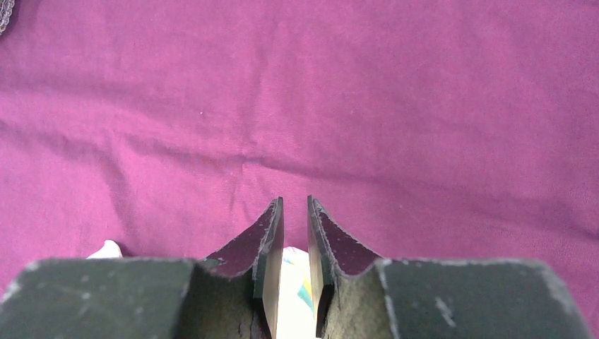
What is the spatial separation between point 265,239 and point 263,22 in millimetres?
227

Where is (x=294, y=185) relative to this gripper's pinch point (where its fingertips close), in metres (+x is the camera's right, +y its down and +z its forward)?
(-0.001, -0.005, 0.093)

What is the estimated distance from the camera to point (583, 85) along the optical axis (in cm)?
20.7

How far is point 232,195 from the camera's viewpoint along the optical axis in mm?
253

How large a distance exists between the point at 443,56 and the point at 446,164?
82mm

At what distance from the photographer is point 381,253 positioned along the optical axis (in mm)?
224

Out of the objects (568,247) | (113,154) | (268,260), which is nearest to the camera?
(268,260)

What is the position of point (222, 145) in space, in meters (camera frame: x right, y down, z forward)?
(-0.064, -0.022, 0.260)

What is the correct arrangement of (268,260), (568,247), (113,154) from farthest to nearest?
(113,154)
(568,247)
(268,260)

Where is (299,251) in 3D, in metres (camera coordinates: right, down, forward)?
(0.001, 0.060, 0.226)

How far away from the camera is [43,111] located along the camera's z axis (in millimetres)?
305

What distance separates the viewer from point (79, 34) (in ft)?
1.004

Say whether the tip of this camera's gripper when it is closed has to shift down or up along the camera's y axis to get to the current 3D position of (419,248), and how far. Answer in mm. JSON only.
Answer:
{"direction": "down", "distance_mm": 39}

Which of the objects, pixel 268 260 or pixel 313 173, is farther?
pixel 313 173

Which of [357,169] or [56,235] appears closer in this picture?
[357,169]

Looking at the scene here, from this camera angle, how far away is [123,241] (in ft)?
0.888

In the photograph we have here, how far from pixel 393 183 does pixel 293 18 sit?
0.529 feet

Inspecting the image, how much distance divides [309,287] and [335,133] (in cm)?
11.7

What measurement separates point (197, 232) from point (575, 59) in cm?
30.9

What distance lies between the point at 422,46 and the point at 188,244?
0.246 metres

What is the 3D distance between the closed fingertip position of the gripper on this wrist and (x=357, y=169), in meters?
0.098

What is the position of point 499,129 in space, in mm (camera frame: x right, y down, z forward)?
(143, -29, 215)

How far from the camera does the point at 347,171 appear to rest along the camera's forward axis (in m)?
0.235

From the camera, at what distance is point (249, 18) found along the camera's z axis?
0.266m

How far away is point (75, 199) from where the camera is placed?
11.28 inches

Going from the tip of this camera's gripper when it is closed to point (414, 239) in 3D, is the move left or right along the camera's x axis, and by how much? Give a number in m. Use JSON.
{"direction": "right", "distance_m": 0.086}

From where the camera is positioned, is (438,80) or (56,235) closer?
(438,80)
